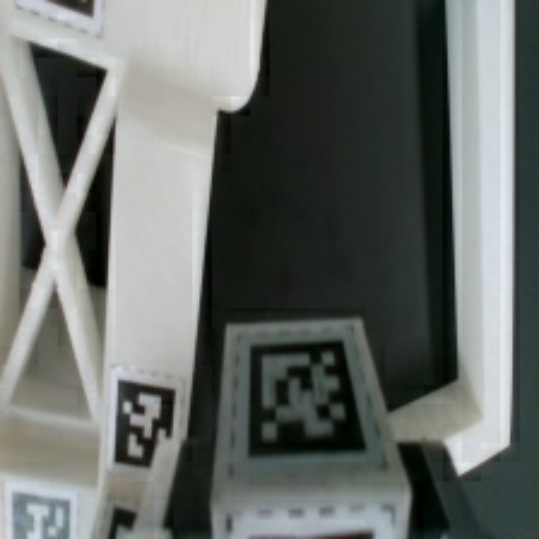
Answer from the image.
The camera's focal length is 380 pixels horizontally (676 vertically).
* **width across the square tag at <145, 407>:** 26 millimetres
